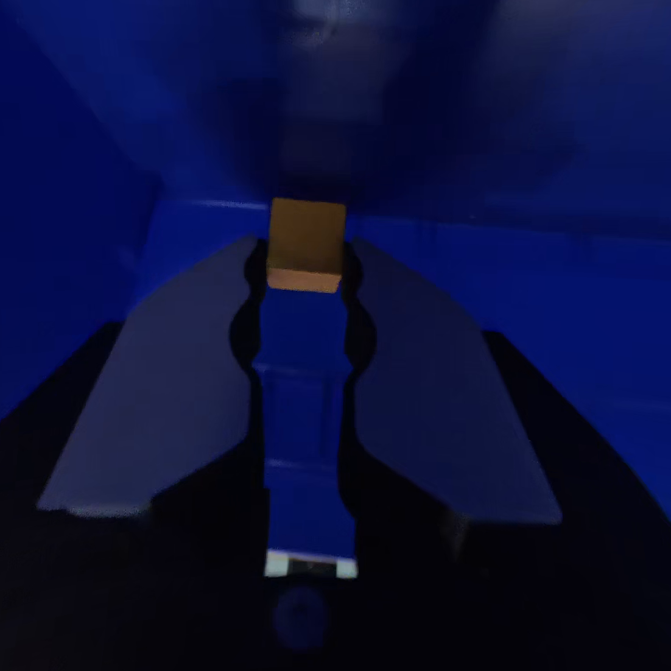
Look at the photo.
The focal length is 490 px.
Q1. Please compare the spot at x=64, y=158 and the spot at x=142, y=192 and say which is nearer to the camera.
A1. spot at x=64, y=158

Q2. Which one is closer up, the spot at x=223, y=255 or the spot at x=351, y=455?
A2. spot at x=351, y=455

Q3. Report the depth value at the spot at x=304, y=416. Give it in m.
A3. 0.146

